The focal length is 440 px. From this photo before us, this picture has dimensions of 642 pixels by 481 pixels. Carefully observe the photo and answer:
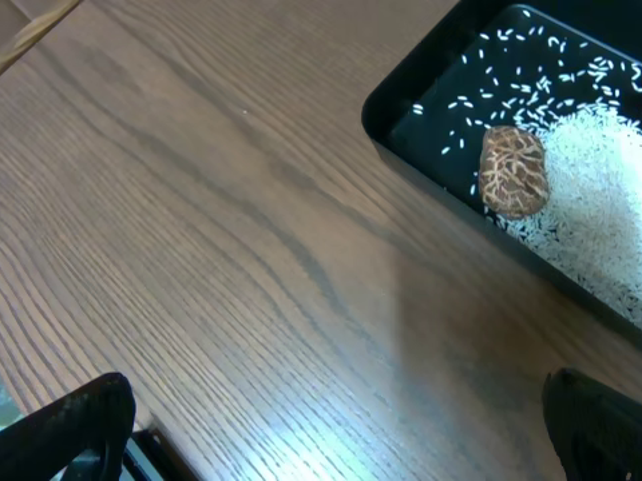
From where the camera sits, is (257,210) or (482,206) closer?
(482,206)

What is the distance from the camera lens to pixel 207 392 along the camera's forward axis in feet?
0.944

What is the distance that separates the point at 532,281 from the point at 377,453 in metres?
0.141

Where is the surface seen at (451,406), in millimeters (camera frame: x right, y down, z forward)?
(78, 99, 254)

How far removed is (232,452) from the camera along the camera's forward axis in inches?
10.74

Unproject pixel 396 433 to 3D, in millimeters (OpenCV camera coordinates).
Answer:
(45, 115, 256)

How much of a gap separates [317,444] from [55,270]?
0.240 m

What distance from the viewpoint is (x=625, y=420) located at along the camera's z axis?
68 mm

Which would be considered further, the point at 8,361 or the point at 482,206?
the point at 8,361

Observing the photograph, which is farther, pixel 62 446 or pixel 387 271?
pixel 387 271

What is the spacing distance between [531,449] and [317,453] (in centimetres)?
12.4

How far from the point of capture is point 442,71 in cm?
31.3

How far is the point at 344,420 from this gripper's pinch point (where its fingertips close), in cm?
18.6

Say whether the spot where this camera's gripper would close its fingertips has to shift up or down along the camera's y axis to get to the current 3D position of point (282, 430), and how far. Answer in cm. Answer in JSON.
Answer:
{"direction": "down", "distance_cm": 8.5}

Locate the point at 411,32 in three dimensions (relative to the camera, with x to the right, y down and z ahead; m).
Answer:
(0.072, -0.164, 0.339)

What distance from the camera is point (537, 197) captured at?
0.260m

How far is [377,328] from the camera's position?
0.277 meters

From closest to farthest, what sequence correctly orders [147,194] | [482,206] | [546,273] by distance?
[546,273] → [482,206] → [147,194]

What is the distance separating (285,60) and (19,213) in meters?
0.253

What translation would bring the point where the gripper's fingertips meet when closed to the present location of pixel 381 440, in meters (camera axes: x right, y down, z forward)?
(0.033, 0.085, 0.161)

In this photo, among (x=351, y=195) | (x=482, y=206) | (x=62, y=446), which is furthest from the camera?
(x=351, y=195)

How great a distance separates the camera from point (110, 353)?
311 millimetres

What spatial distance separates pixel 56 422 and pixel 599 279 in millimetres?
278

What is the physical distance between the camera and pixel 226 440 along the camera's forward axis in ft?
0.904

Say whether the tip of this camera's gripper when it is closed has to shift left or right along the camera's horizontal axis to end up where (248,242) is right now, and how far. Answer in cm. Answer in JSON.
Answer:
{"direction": "left", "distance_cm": 5.5}

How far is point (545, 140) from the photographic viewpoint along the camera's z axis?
28.6 centimetres

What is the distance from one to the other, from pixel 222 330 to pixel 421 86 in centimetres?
22.1
